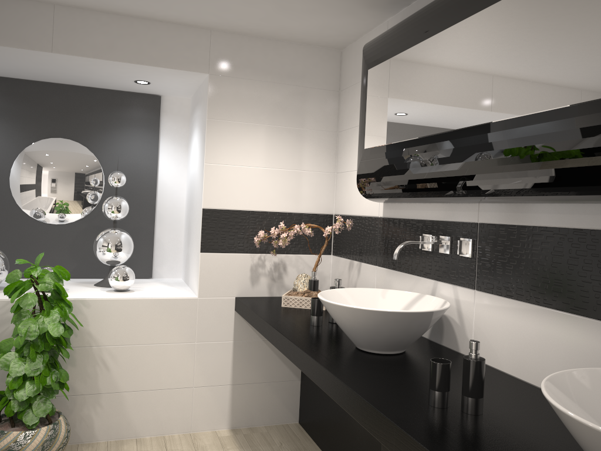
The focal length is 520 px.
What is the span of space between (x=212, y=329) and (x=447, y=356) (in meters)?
1.63

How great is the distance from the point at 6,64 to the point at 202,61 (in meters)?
1.24

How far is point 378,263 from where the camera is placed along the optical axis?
2.92 metres

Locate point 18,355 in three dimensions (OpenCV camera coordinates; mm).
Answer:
(-1433, 747, 2643)

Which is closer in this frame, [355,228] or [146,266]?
[355,228]

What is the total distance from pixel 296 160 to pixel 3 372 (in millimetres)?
2115

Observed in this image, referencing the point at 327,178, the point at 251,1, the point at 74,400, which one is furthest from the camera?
the point at 327,178

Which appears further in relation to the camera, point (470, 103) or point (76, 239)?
point (76, 239)

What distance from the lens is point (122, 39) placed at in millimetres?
3083

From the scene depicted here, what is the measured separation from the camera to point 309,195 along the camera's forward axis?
349 centimetres

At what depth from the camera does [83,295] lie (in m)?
3.13

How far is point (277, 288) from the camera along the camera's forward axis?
3421 mm

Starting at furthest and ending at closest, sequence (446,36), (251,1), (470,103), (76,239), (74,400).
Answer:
(76,239)
(74,400)
(251,1)
(446,36)
(470,103)

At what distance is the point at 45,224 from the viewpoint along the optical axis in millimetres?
3695

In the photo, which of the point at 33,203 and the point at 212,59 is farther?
the point at 33,203

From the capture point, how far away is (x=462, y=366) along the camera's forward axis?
6.59 feet

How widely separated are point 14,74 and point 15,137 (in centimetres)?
43

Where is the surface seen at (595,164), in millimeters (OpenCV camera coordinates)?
(782, -116, 1379)

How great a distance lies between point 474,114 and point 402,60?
0.59 meters

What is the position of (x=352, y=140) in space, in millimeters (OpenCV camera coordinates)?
(333, -434, 3330)

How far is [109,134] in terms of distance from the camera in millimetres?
3835

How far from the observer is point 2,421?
269 centimetres

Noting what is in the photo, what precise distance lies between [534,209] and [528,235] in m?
0.09
